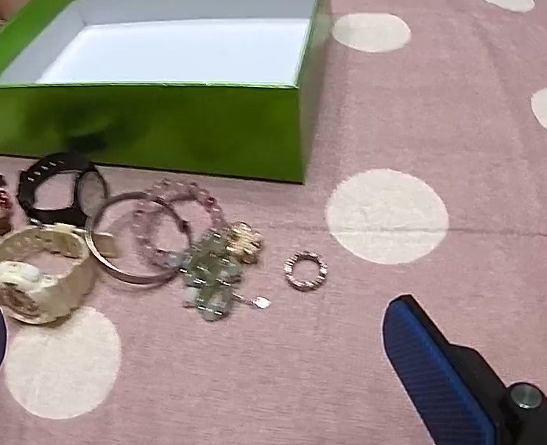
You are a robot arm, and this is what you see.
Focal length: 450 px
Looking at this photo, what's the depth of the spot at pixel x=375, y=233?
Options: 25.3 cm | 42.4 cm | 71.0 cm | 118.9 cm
25.3 cm
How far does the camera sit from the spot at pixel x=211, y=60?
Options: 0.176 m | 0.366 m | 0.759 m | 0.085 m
0.366 m
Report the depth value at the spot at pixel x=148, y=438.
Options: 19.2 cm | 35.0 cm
19.2 cm
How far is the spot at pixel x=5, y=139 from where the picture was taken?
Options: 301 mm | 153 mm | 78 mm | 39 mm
301 mm
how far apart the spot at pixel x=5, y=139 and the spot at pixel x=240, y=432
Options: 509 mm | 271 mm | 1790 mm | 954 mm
271 mm
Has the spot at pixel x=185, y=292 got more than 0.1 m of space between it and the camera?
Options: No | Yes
Yes
